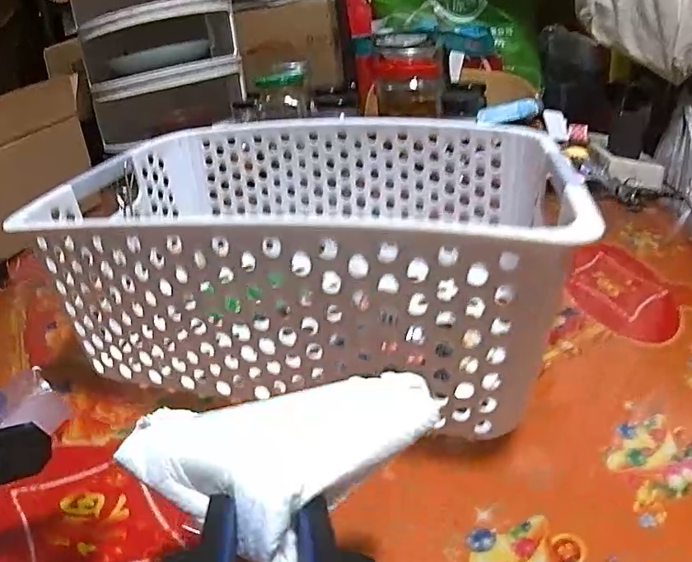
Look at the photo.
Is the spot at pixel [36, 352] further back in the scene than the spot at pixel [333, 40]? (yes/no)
No.
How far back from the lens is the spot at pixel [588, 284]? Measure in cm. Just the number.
37.8
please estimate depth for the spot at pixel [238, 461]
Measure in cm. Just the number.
12.5
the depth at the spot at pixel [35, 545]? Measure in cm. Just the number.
18.9
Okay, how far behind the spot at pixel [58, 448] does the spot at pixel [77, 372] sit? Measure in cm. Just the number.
6.5
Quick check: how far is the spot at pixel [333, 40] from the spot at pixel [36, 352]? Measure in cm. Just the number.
86.6
